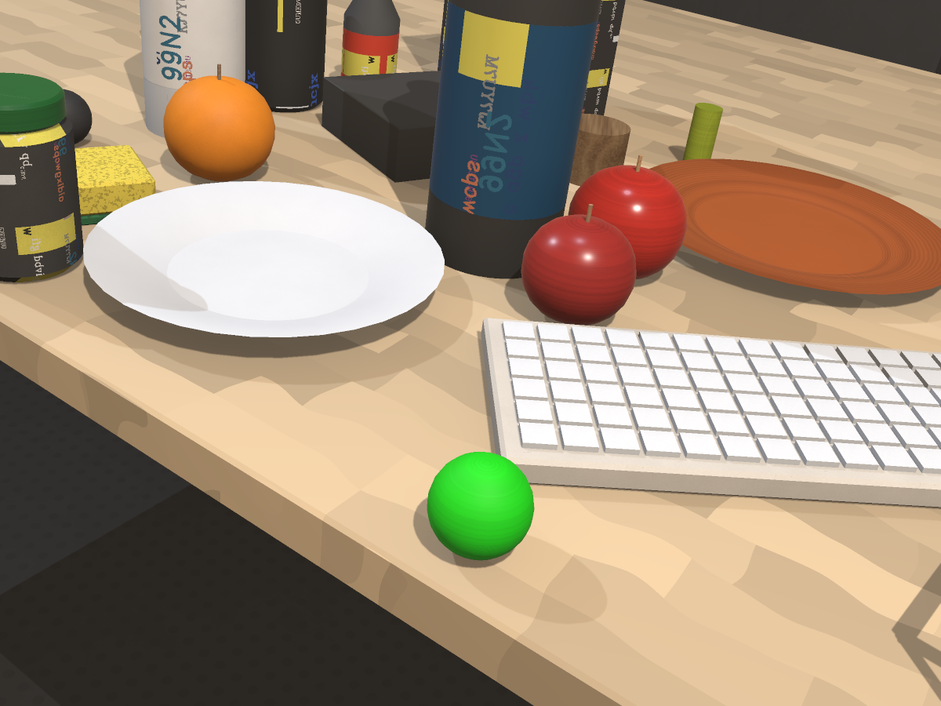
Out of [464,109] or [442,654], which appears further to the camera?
[442,654]

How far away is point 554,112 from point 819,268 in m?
0.234

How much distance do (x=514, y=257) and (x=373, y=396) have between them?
165 mm

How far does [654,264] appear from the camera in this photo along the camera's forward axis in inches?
24.28

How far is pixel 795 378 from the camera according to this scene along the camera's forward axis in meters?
0.527

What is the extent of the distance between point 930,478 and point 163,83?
0.582 meters

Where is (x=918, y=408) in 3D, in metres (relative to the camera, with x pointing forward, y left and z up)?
(0.515, -0.230, -0.028)

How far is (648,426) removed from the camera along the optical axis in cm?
47.2

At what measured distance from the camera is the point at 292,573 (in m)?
1.621

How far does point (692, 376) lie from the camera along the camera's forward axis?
516mm

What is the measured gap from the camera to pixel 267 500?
1.429 ft

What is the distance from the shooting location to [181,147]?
2.198 feet

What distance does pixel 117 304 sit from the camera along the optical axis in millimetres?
544

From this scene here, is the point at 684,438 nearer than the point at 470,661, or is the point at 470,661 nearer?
the point at 470,661

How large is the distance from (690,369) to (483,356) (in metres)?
0.110

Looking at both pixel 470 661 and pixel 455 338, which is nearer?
pixel 470 661

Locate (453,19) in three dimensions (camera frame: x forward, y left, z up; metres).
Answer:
(0.569, 0.010, 0.189)
